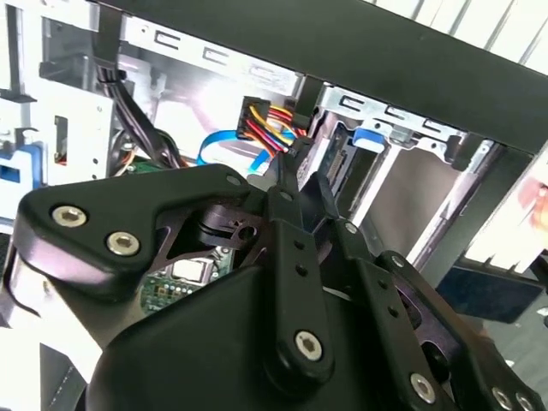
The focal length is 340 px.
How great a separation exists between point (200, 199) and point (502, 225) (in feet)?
1.436

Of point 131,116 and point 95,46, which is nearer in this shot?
point 95,46

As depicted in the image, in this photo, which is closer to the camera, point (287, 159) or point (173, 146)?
point (287, 159)

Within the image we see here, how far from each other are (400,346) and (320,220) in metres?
0.066

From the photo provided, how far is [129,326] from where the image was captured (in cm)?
6.4

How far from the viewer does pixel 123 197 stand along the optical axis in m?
0.083

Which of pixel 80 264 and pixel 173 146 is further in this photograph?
pixel 173 146

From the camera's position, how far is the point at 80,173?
0.189 m

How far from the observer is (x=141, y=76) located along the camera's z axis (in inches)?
10.27

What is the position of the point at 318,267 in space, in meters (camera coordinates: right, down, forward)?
(0.012, 0.017, 0.091)

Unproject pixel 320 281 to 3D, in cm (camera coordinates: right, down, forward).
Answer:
(1.2, 2.0, 8.6)

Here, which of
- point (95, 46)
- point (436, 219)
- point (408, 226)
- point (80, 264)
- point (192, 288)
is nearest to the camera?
point (80, 264)

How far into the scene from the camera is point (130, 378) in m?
0.054

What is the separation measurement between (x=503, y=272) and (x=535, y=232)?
0.076 meters

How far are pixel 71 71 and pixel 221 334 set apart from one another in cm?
17.8

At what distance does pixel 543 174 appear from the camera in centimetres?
37.9

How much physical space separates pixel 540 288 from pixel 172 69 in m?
0.534

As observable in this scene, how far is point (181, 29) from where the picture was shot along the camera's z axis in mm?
147

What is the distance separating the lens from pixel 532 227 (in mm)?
406

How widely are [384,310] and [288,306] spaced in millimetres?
30

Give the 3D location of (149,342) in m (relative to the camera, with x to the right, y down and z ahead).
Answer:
(-0.022, 0.025, 0.060)

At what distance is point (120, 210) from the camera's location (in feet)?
0.260

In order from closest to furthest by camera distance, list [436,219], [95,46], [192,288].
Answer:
[95,46] < [436,219] < [192,288]
